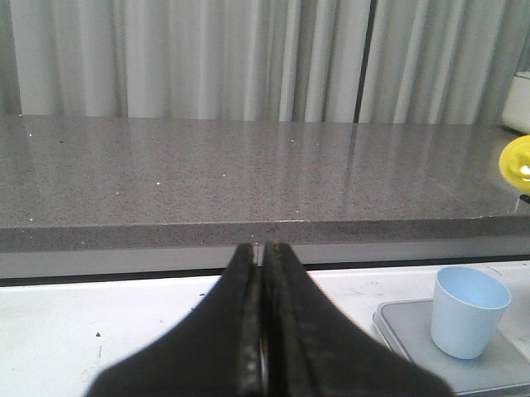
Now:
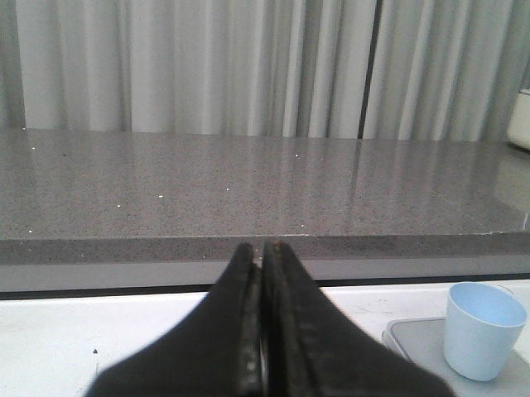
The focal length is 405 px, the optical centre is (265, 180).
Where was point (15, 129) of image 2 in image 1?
[11, 115]
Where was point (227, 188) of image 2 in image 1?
[223, 175]
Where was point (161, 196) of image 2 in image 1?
[158, 183]
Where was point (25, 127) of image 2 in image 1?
[21, 114]
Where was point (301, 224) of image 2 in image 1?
[296, 210]
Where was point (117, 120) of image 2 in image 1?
[113, 106]
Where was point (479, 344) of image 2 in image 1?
[464, 325]
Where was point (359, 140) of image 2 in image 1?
[355, 124]
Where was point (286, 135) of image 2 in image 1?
[282, 120]
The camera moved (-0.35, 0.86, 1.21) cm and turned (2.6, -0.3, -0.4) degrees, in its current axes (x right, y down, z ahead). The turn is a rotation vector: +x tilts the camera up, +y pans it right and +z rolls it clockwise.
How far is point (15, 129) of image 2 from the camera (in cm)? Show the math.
Match in image 1: (11, 115)
Lens distortion: small
Without the rotation = (11, 115) rotated by (-2.6, 0.3, 0.4) degrees = (16, 132)
Disparity in y = 132 − 129 = 3 px, too small to triangulate
Depth ≈ 108.7 cm
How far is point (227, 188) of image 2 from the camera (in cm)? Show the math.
Match in image 1: (223, 175)
Lens distortion: small
Without the rotation = (223, 175) rotated by (-2.6, 0.3, 0.4) degrees = (225, 193)
Disparity in y = 193 − 188 = 5 px, too small to triangulate
Depth ≈ 77.4 cm
